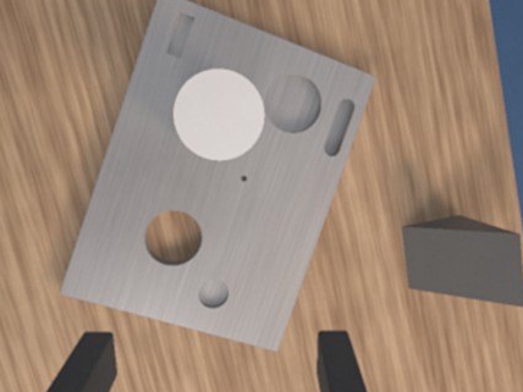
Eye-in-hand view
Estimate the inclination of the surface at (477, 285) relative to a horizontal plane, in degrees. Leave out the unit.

53

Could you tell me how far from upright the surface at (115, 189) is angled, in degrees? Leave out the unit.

90

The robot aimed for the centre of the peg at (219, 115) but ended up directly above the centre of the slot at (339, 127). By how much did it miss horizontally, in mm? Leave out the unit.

88

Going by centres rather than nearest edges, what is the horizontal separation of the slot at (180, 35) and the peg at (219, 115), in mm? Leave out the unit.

56

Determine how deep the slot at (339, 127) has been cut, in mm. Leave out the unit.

8

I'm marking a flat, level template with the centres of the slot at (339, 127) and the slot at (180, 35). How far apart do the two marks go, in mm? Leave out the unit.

123

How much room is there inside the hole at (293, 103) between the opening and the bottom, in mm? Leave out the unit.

8

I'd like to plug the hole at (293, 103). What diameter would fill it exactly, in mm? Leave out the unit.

40

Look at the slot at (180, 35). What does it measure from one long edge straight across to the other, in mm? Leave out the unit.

10

